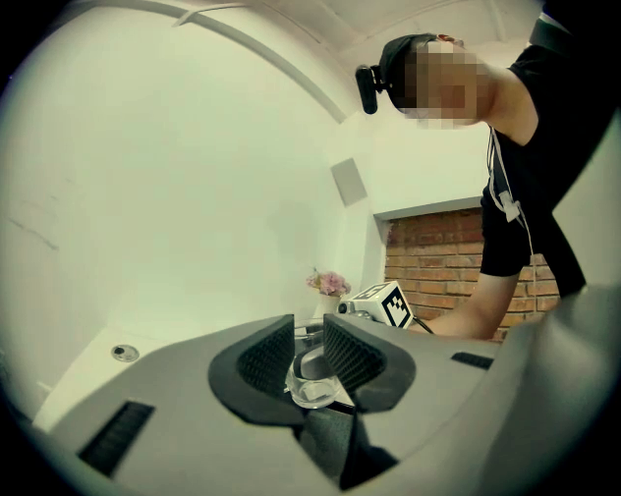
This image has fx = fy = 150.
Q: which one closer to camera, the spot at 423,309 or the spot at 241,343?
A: spot at 241,343
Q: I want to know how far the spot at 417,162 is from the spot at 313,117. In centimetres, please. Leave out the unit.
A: 62.9
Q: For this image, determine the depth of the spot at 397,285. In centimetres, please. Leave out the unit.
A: 19.5
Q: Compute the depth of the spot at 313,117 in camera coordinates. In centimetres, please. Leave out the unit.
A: 70.4
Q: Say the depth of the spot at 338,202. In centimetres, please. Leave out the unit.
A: 77.6
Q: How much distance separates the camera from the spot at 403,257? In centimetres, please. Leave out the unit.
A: 69.0
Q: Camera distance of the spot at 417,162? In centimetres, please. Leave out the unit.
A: 59.5
